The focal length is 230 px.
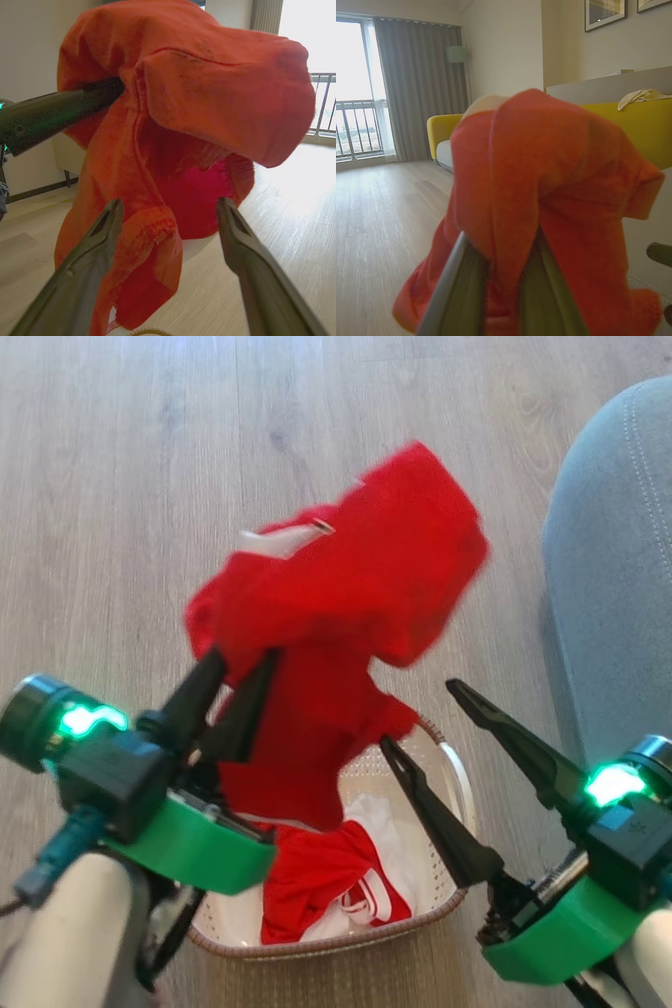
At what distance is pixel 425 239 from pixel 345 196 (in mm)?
1249

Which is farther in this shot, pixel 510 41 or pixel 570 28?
pixel 510 41

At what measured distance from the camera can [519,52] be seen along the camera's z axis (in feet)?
8.45

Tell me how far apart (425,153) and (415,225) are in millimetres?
2318

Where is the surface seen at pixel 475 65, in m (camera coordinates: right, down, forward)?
(-0.442, -1.573, 3.469)

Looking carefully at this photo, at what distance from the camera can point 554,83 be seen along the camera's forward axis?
2420 millimetres

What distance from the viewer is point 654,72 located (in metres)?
1.48

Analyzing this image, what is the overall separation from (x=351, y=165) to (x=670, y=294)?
143.20 inches

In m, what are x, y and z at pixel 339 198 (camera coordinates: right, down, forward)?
(-1.427, 0.266, 1.991)

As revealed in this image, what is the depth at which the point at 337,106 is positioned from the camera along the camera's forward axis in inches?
119.13

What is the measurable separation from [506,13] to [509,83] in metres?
0.80

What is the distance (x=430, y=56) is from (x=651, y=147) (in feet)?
10.75

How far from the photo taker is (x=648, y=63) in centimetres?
172.8

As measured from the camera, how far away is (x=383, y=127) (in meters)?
3.33

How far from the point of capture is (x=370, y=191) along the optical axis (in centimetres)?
213.5

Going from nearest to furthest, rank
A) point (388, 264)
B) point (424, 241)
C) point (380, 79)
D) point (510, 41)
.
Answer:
point (388, 264) → point (424, 241) → point (510, 41) → point (380, 79)

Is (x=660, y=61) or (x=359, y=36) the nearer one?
(x=660, y=61)

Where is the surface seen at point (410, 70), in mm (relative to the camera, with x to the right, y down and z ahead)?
(-1358, -1418, 3292)

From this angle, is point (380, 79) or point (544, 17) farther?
point (380, 79)

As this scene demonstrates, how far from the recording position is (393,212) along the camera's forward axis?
5.355ft

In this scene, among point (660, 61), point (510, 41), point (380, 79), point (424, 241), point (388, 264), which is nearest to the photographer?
point (388, 264)

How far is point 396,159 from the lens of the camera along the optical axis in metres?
3.40

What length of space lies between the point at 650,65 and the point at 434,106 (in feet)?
9.49
